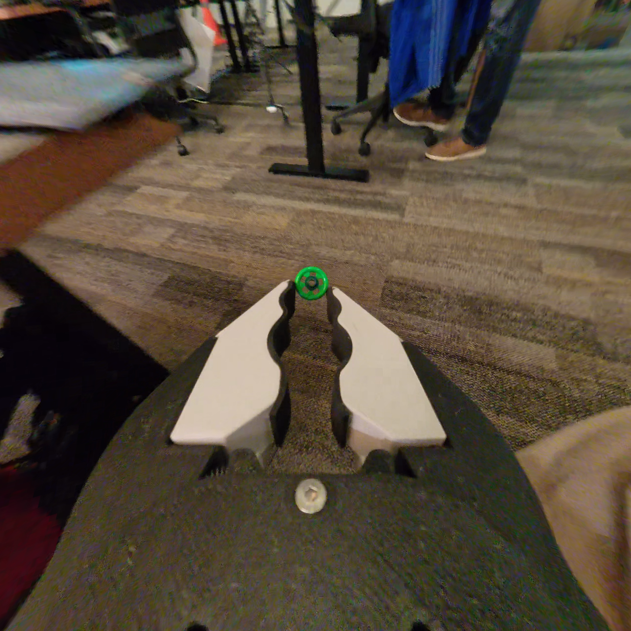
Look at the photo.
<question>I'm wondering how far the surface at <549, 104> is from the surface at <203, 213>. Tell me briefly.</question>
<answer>Straight line: 7.8 feet.</answer>
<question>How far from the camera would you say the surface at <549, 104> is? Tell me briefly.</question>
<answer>5.9 feet or so.</answer>
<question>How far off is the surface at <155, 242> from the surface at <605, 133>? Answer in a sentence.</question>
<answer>It comes to 8.1 feet.</answer>
